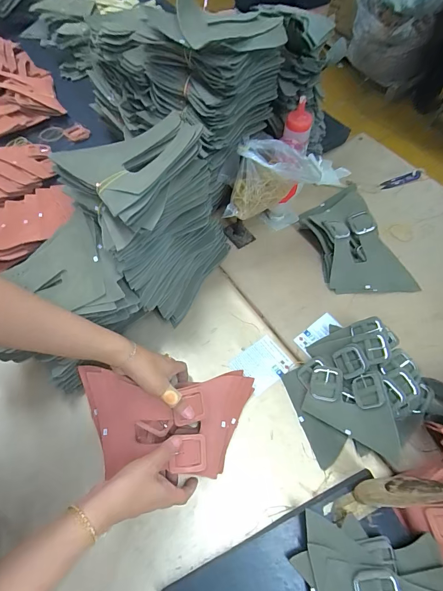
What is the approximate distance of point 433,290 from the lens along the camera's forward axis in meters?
0.627

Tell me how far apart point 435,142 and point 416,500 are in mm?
2209

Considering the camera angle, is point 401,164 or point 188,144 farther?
point 401,164

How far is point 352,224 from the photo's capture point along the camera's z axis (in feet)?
2.081

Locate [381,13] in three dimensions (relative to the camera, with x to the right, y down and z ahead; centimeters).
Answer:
(88.4, -155.4, 186.9)

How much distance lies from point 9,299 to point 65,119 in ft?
2.126

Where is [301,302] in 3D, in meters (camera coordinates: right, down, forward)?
(0.145, 0.012, 0.612)

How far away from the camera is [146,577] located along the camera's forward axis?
0.425m

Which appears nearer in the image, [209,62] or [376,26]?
[209,62]

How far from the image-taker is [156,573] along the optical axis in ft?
1.398

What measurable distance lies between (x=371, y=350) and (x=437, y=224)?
369mm

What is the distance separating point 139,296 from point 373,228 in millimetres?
438

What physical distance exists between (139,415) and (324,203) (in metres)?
0.553

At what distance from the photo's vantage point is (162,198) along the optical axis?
1.439ft

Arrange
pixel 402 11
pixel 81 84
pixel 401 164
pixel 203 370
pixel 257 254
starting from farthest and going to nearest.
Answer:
pixel 402 11 → pixel 81 84 → pixel 401 164 → pixel 257 254 → pixel 203 370

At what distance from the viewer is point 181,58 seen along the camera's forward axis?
49.5 centimetres

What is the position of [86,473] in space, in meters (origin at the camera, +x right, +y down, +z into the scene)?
(-0.194, 0.256, 0.489)

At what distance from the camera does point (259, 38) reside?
19.40 inches

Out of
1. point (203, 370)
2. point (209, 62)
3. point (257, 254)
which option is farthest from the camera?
point (257, 254)

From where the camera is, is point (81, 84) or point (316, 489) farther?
point (81, 84)

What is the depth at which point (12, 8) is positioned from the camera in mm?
938

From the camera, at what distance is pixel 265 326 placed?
0.596 metres

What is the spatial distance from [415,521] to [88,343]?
1.512ft
